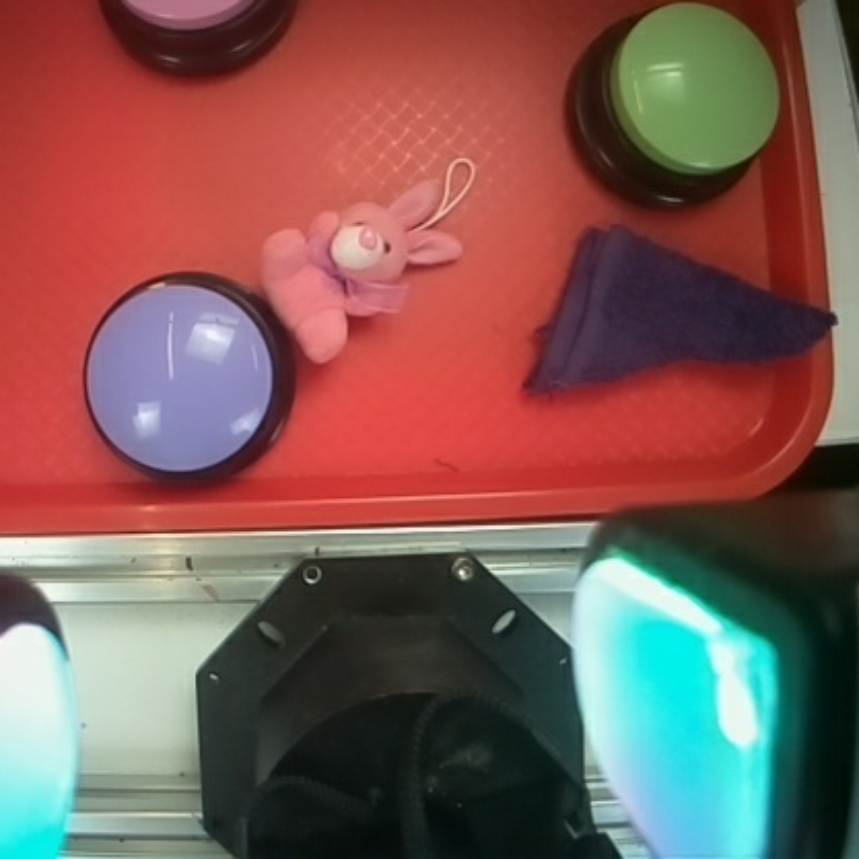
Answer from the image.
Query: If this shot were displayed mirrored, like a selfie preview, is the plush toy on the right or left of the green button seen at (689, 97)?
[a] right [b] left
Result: [a]
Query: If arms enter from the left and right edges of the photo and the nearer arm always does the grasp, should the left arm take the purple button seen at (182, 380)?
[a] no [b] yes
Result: [b]
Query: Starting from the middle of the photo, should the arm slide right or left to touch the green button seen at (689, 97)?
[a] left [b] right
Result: [b]
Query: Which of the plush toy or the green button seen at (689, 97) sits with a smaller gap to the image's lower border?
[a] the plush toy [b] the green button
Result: [a]
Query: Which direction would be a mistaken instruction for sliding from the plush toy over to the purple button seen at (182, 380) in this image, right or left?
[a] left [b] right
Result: [b]
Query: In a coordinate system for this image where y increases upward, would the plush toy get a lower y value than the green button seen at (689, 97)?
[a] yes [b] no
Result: [a]
